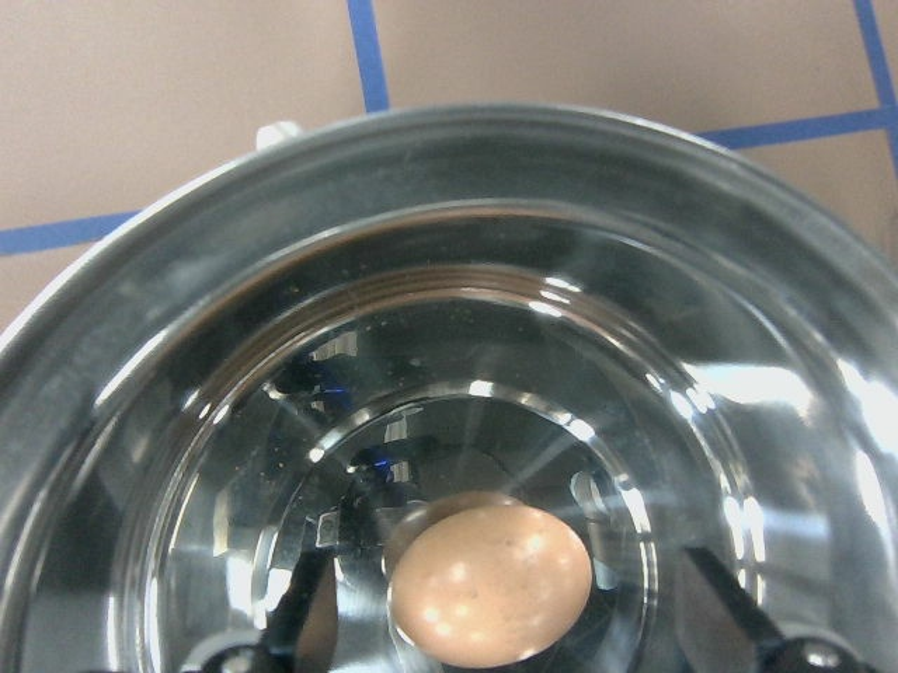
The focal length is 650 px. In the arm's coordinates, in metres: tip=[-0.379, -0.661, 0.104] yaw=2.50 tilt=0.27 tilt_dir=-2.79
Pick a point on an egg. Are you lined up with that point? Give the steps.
Egg: pixel (491, 585)
Going straight down, the gripper lands at: (484, 551)
Gap right in the image ≈ 0.002 m
Gap up in the image ≈ -0.009 m
Image right, in the arm's axes = (cos(yaw), sin(yaw)) = (cos(2.50), sin(2.50)) = (-0.801, 0.598)
Image up, in the arm's axes = (-sin(yaw), cos(yaw)) = (-0.598, -0.801)
Move = gap right × image right + gap up × image up = 0.002 × (-0.801, 0.598) + (-0.009) × (-0.598, -0.801) = (0.004, 0.008) m
Goal = tip + move = (-0.379, -0.661) + (0.004, 0.008) = (-0.375, -0.653) m
Distance to move = √(0.004² + 0.008²) = 0.009 m
Lined up (within 0.02 m)? 0.009 < 0.02, so yes
